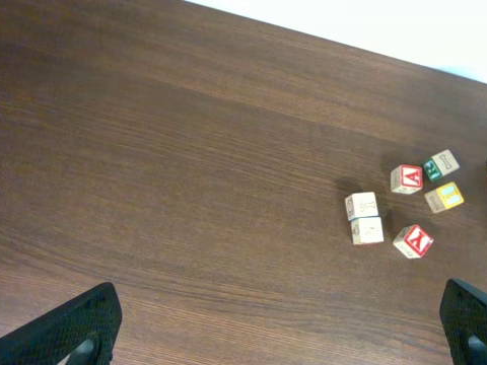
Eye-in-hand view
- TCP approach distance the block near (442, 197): 31 cm
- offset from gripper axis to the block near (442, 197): Right by 21 cm / down by 14 cm
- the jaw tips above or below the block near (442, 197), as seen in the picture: Below
